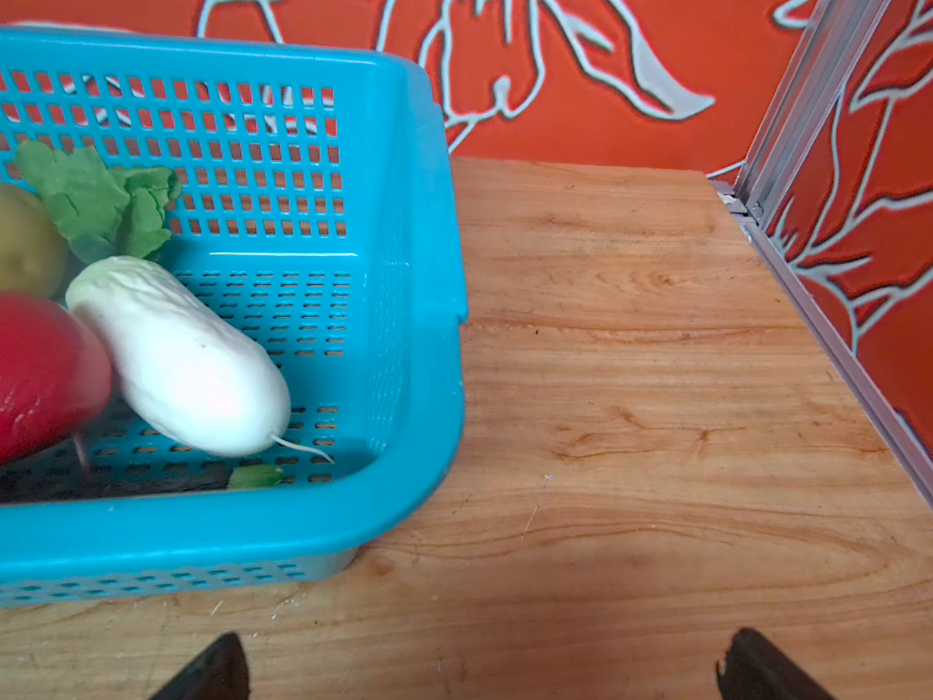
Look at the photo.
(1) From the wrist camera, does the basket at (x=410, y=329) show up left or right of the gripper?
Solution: Left.
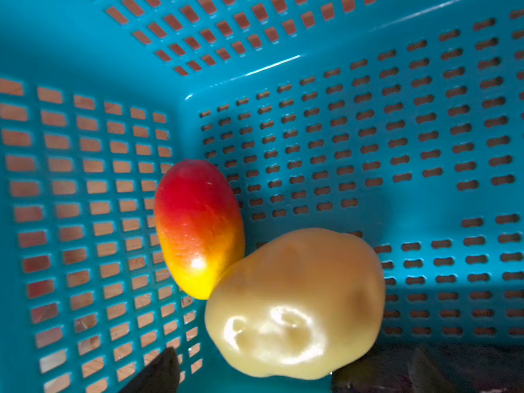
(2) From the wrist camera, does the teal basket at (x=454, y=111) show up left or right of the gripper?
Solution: Right.
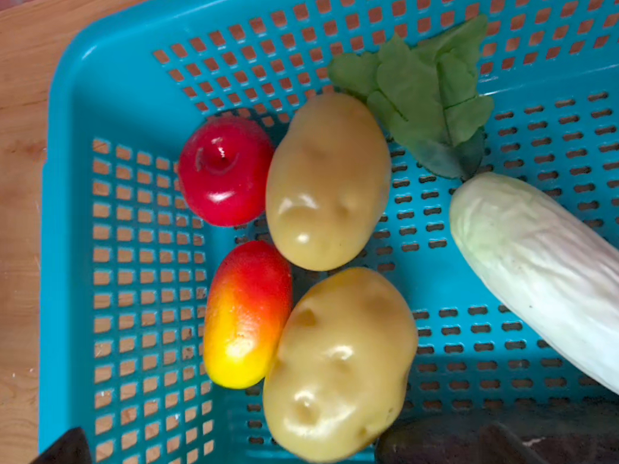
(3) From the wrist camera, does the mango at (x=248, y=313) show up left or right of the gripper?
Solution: Left.
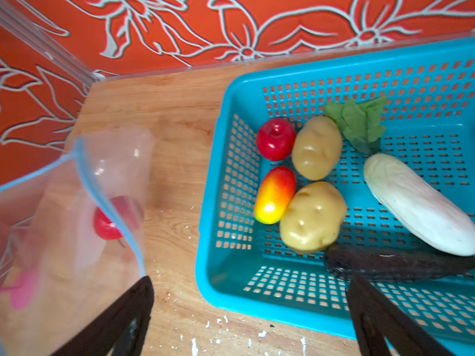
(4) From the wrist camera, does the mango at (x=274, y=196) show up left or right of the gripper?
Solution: Right.
